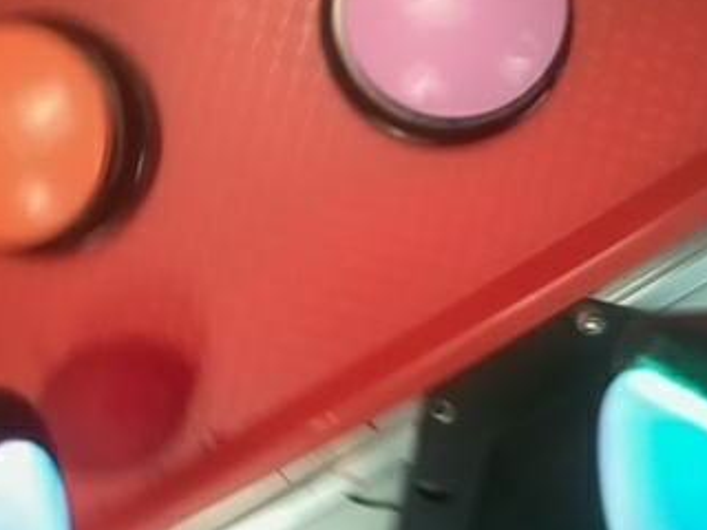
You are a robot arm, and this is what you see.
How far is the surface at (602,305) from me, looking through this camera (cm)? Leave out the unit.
25.5

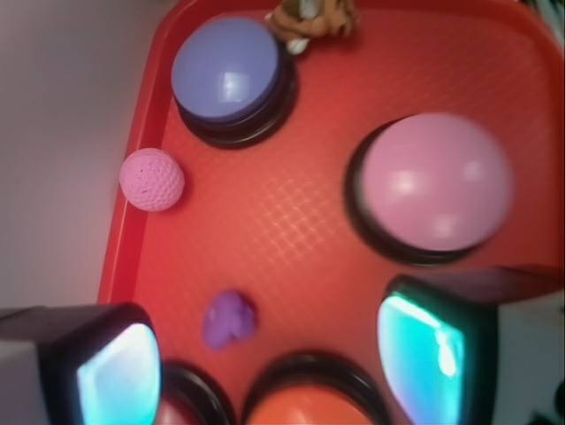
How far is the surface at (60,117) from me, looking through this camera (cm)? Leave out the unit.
15.6

